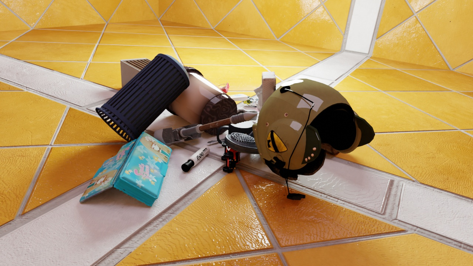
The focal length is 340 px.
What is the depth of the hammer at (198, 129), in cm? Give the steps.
Opposite edges: (154, 137), (256, 116)
True size across the view ≈ 26.6 cm
Size in pixels = √((256 - 154)² + (137 - 116)²) = 104 px
Depth = focal length · true size / size in pixels = 340 · 26.6 / 104 = 87.0 cm
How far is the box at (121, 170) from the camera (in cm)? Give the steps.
Opposite edges: (80, 202), (171, 148)
True size across the view ≈ 24.7 cm
Size in pixels = √((171 - 80)² + (202 - 148)²) = 106 px
Depth = focal length · true size / size in pixels = 340 · 24.7 / 106 = 79.2 cm
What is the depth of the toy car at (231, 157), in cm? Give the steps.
Opposite edges: (228, 145), (228, 173)
True size across the view ≈ 7.2 cm
Size in pixels = 173 - 145 = 28 px
Depth = focal length · true size / size in pixels = 340 · 7.2 / 28 = 87.4 cm
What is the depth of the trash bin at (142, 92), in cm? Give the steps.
Opposite edges: (178, 61), (111, 128)
True size across the view ≈ 26.8 cm
Size in pixels = √((178 - 111)² + (128 - 61)²) = 95 px
Depth = focal length · true size / size in pixels = 340 · 26.8 / 95 = 95.9 cm
